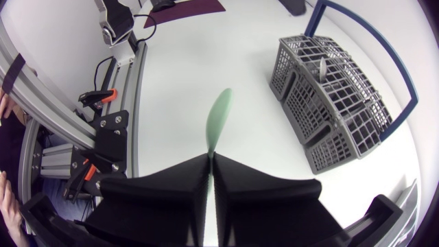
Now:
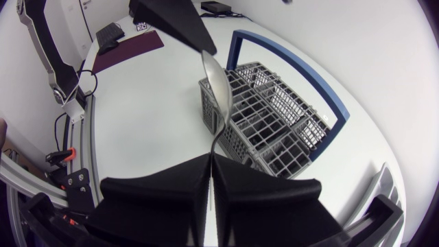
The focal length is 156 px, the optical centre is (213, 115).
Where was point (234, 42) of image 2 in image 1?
[319, 9]
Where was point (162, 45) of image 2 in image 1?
[224, 10]
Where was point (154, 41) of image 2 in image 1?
[215, 5]
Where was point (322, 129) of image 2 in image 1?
[386, 115]
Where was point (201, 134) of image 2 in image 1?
[267, 99]
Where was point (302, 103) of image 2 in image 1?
[370, 86]
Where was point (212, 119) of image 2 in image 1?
[287, 82]
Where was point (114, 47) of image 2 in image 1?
[170, 6]
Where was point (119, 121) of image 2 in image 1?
[173, 71]
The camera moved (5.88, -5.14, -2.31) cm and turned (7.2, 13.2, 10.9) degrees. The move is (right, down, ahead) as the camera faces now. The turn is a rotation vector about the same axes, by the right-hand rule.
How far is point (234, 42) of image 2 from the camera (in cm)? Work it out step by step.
Same point in image 1: (319, 9)
Lens distortion: too large to triangulate
Depth ≈ 23.7 cm
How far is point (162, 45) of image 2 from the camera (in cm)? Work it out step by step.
Same point in image 1: (224, 10)
Lens distortion: too large to triangulate
Depth ≈ 60.1 cm
